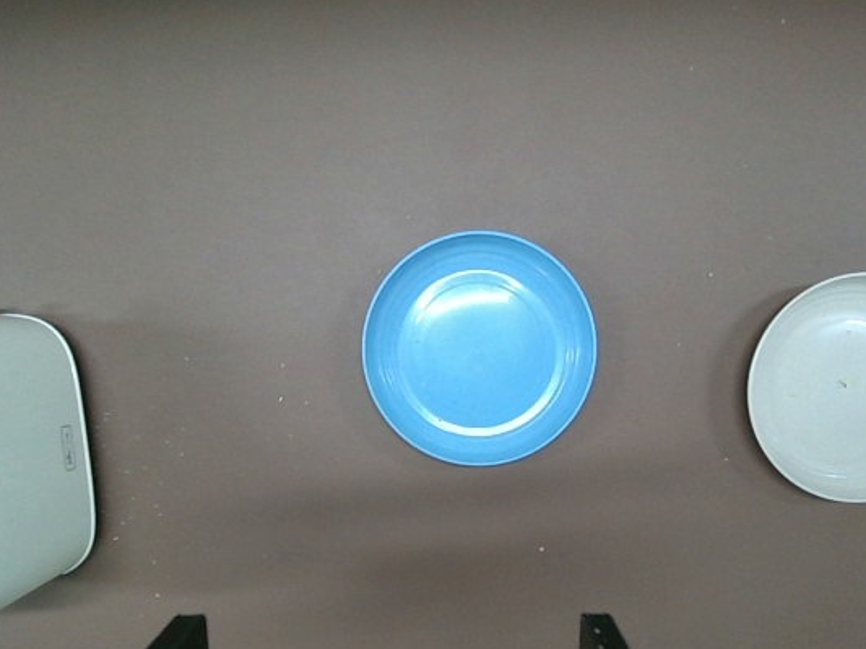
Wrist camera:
> When the blue plate at (480, 337) is moved to the white toaster, does it go right or left in the photo?
1: left
2: right
1
> Is the blue plate at (480, 337) narrow enough to fit in a gripper that opens to 30 centimetres?
1: Yes
2: No
1
> To drag the blue plate at (480, 337) across to the white toaster, does it go up or down in the image?
1: down
2: up
1
